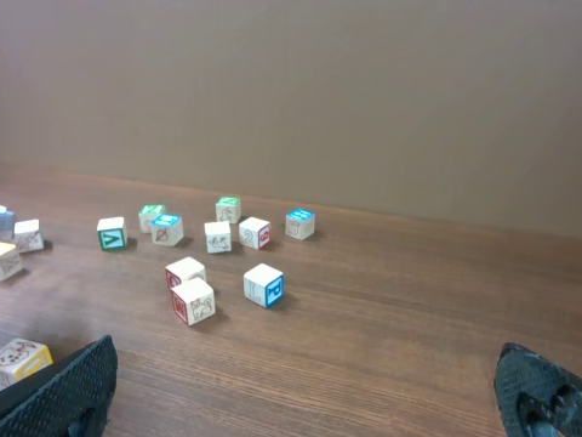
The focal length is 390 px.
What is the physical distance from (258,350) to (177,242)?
230 mm

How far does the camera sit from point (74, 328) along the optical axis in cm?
37.4

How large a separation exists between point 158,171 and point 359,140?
369mm

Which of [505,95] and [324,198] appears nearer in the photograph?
[505,95]

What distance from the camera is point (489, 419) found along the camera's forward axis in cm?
28.8

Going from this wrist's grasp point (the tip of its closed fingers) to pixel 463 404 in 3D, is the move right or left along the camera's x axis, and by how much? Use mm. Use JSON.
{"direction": "right", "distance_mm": 131}

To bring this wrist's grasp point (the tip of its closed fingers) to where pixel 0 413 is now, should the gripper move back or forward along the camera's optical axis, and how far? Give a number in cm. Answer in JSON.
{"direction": "back", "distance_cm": 3.2}

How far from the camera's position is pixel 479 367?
332 millimetres

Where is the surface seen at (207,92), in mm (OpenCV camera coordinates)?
(-131, -199, 629)

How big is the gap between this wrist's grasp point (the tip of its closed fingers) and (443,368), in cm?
28.6

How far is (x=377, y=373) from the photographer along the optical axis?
0.327 m

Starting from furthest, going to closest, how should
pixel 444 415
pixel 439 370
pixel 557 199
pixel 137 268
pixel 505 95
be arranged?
pixel 557 199
pixel 505 95
pixel 137 268
pixel 439 370
pixel 444 415

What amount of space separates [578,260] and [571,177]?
11.6 cm

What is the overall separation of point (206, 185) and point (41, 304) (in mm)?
348

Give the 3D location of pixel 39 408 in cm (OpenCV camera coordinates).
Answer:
(-4.4, 3.3, 7.0)

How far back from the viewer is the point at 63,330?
371 millimetres

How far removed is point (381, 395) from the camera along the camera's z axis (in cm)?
30.8

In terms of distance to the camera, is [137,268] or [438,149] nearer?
[137,268]

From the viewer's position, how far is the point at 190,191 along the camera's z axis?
69.3 centimetres

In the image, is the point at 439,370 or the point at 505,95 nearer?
the point at 439,370

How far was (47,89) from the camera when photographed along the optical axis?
0.713 m

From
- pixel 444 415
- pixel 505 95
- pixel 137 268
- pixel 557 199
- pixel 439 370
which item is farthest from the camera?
pixel 557 199

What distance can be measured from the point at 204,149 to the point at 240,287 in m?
0.319

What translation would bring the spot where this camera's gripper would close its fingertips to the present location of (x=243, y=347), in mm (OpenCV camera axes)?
(-46, 81, 259)

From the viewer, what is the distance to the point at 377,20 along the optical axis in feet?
1.694

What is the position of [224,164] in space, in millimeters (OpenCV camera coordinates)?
(-112, -92, 675)

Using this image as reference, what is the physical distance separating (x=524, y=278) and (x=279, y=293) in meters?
0.294
